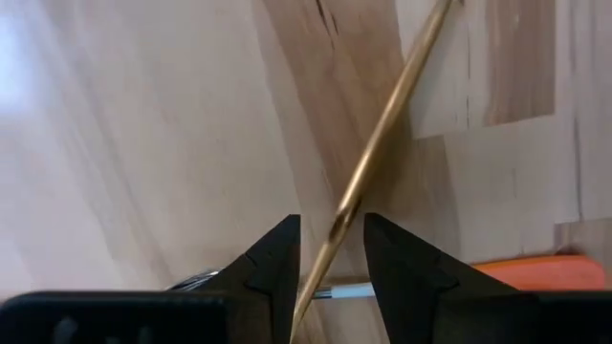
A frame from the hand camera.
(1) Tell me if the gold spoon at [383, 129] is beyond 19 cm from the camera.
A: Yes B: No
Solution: B
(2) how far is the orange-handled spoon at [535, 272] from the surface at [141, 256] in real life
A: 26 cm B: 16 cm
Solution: B
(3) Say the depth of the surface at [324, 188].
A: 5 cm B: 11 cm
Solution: B
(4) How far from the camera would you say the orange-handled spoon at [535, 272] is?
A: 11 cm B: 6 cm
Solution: A
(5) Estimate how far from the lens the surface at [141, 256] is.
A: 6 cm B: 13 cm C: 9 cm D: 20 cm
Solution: B
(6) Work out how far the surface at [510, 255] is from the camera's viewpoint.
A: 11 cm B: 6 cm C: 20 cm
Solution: A
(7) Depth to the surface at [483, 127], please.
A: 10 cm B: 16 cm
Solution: A
